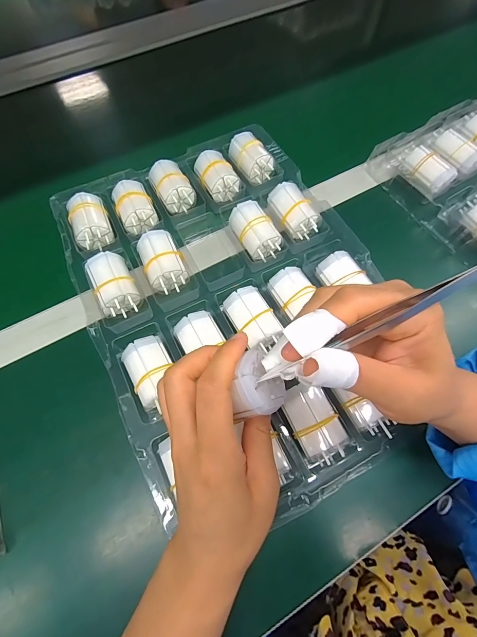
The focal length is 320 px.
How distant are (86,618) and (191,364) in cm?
38.8

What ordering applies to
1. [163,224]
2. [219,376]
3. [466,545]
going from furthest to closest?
1. [163,224]
2. [466,545]
3. [219,376]

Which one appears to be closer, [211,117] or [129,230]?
[129,230]

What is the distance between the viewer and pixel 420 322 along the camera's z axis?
15.7 centimetres

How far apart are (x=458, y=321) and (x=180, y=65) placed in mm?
1422

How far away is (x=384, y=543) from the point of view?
27.8 centimetres

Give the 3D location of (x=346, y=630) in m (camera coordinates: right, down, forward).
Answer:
(0.078, 0.224, 0.227)

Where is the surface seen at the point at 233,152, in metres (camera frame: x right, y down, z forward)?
(-0.006, -0.211, 0.401)

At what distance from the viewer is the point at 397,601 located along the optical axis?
0.752 ft

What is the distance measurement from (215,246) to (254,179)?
10.6 cm

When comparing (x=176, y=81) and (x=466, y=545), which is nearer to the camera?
(x=466, y=545)

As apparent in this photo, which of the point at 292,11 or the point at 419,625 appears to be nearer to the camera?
the point at 419,625

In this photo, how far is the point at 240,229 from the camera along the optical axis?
0.345 m

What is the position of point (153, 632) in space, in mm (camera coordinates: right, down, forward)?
(-48, 175, 177)

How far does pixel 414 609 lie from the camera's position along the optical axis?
0.722ft

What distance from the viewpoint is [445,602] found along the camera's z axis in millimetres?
213

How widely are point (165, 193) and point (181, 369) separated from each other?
257 mm

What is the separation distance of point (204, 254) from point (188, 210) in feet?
0.204

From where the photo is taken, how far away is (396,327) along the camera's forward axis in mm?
160

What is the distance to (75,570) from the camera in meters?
0.377

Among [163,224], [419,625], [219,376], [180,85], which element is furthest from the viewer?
[180,85]

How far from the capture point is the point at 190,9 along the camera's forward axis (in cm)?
128.2

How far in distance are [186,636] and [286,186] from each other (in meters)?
0.380
